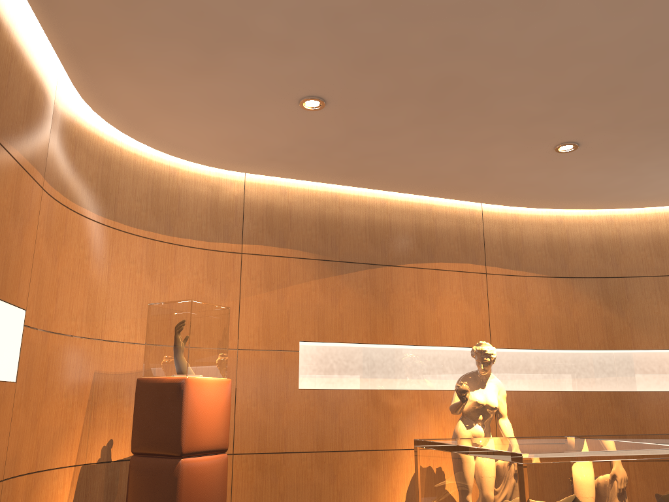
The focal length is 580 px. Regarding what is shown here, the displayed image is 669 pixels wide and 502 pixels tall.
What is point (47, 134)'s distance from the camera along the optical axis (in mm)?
3566

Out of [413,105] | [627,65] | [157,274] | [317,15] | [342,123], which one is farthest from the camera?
[157,274]

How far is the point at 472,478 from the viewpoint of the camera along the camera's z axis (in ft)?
5.43

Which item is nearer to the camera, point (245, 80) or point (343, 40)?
point (343, 40)

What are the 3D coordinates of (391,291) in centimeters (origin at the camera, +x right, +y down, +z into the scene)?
(54, 38, 546)

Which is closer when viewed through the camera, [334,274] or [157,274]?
[157,274]

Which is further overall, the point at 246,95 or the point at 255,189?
the point at 255,189

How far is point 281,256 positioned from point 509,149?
2.14m

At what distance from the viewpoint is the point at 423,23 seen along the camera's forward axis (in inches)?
122

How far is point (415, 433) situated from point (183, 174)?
10.1ft

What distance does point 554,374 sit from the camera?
5771 mm

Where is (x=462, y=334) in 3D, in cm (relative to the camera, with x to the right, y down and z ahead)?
(124, 81, 561)

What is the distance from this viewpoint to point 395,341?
5.35 metres

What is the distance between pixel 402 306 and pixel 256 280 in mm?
1413

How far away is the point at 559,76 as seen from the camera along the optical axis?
3607 mm

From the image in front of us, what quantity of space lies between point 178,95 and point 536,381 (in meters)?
4.26

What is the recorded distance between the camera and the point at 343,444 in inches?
196

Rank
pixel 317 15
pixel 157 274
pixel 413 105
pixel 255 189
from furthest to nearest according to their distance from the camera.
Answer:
pixel 255 189
pixel 157 274
pixel 413 105
pixel 317 15

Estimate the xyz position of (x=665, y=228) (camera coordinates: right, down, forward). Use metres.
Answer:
(3.46, -0.24, 6.06)

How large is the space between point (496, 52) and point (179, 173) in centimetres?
279

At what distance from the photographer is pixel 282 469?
4753 mm

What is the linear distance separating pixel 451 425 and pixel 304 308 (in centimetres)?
175

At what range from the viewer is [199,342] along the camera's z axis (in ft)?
12.6
